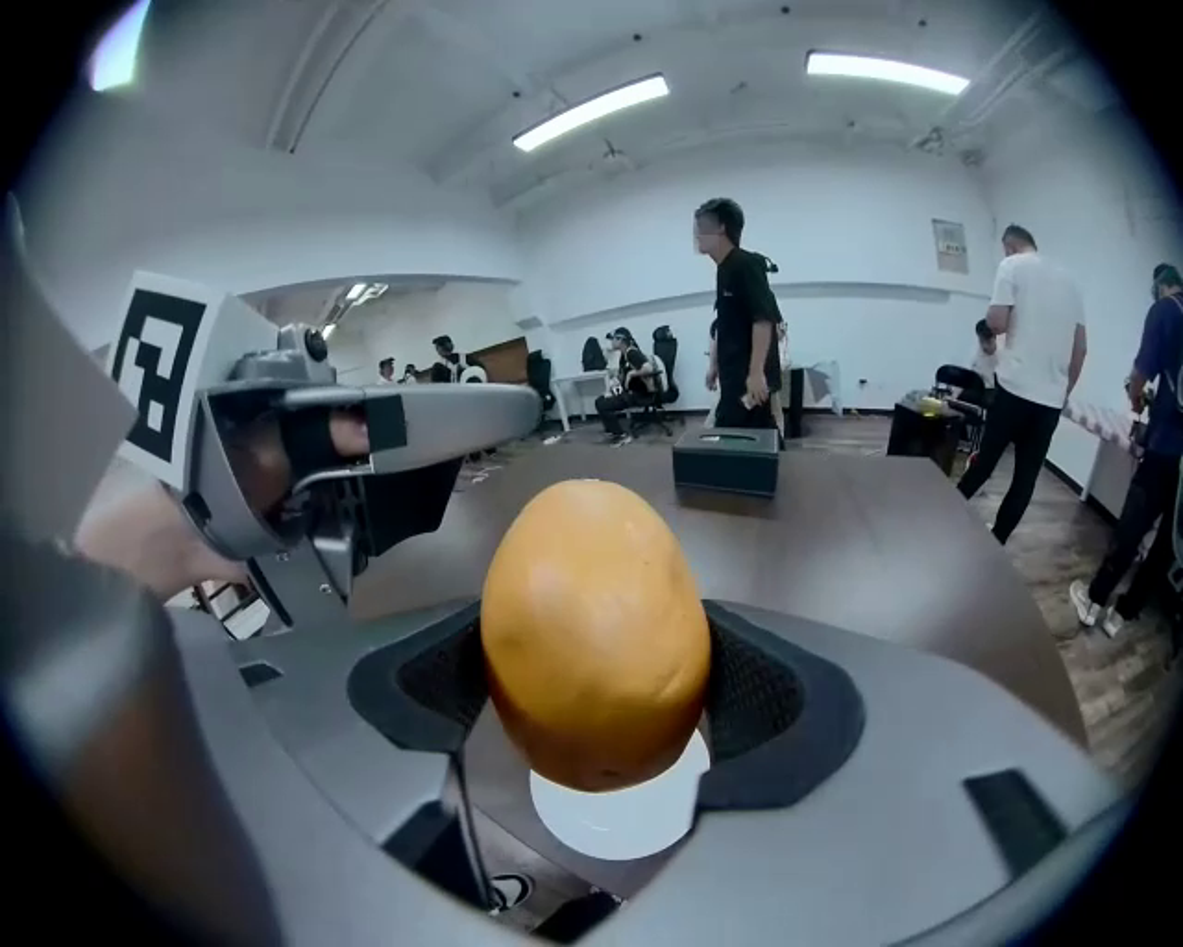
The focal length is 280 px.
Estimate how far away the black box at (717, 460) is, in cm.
53.8
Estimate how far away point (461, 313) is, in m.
3.63
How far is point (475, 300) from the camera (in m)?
3.46
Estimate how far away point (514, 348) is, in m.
3.68
